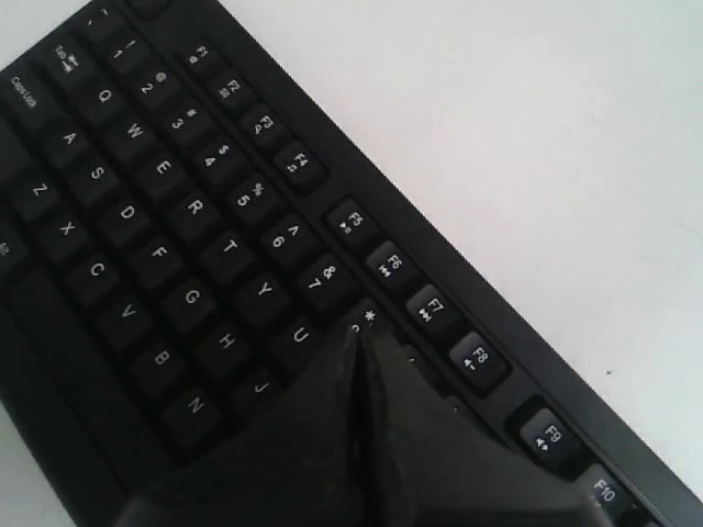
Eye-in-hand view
Say how the jaws should travel, in their own frame, to arrive at the keyboard at pixel (x=196, y=224). Answer in a sentence. Answer: The keyboard at pixel (x=196, y=224) is 5.2 centimetres to the left, 1.5 centimetres up and 7.2 centimetres forward.
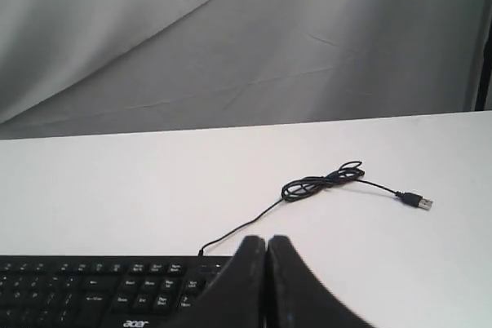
Say how the jaws should travel, in their own frame, to arrive at the keyboard at pixel (x=73, y=309). Answer in a sentence. Answer: The keyboard at pixel (x=73, y=309) is 16.9 centimetres to the left, 17.2 centimetres down and 20.3 centimetres forward.
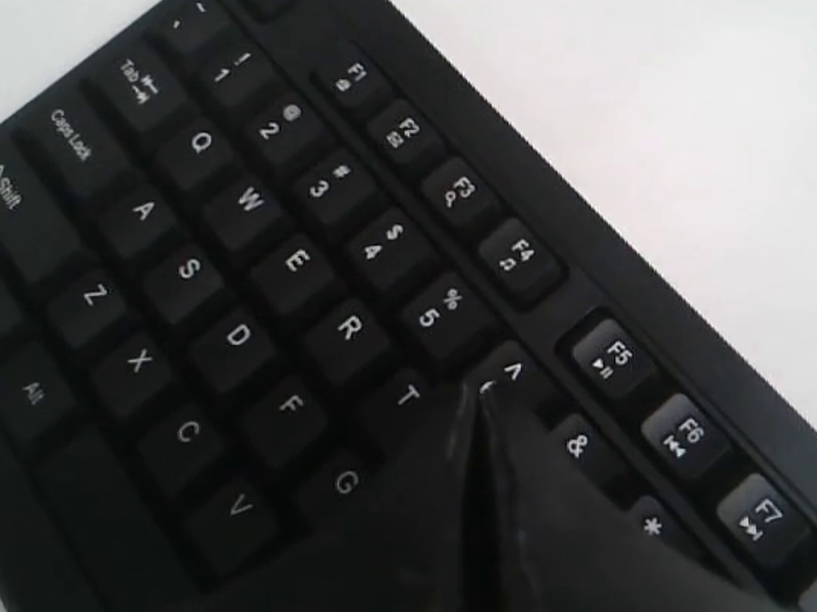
Say how the jaws should travel, in their own frame, to arrive at the keyboard at pixel (x=264, y=228). Answer in a sentence. Answer: The keyboard at pixel (x=264, y=228) is 4.5 centimetres to the left, 2.4 centimetres up and 5.6 centimetres forward.
